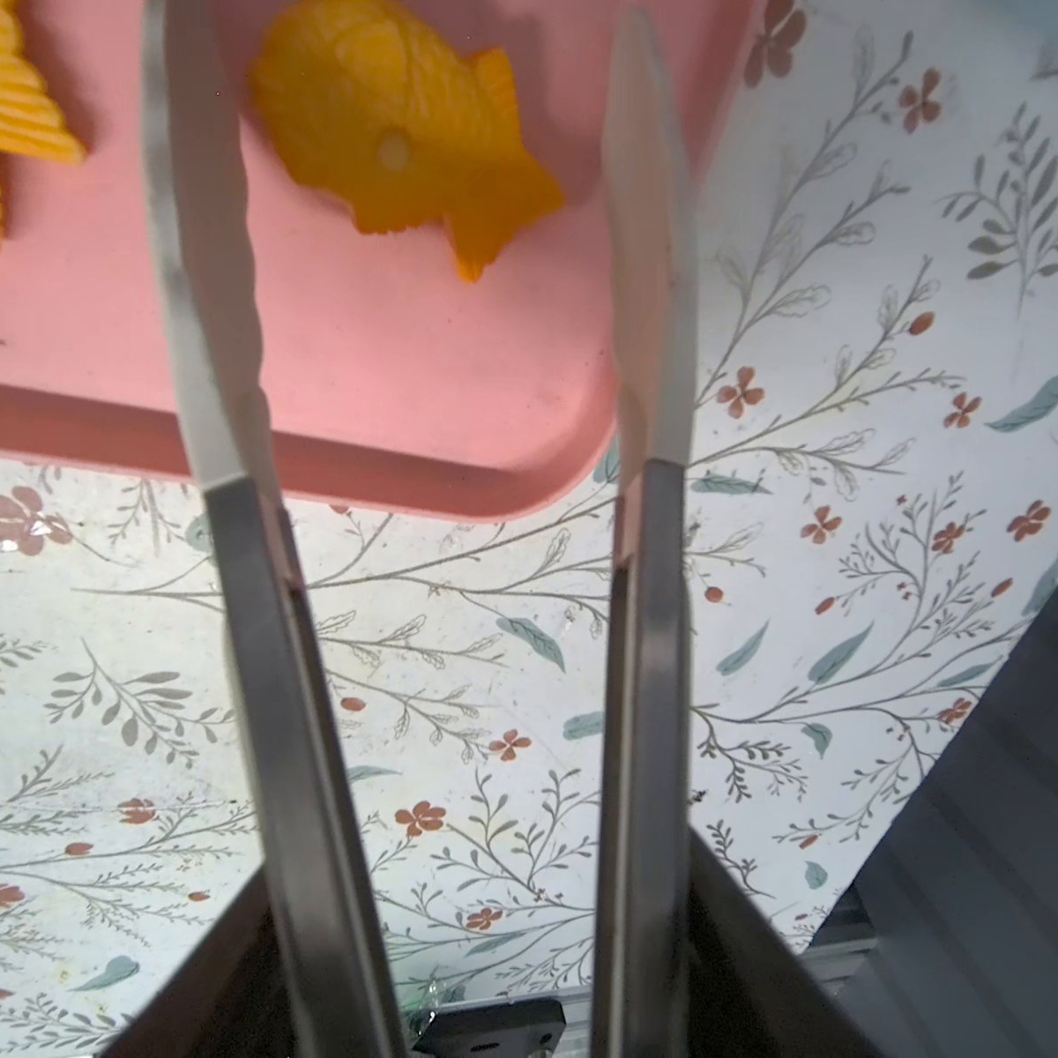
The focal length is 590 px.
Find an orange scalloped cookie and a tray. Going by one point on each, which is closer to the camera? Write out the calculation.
Orange scalloped cookie: at (392, 122), depth ≈ 11.1 cm
Tray: at (439, 387), depth ≈ 15.2 cm
Compare the depths: 11.1 < 15.2
Closer: orange scalloped cookie
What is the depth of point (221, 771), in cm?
19.9
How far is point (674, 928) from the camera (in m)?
0.065
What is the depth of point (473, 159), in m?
0.119
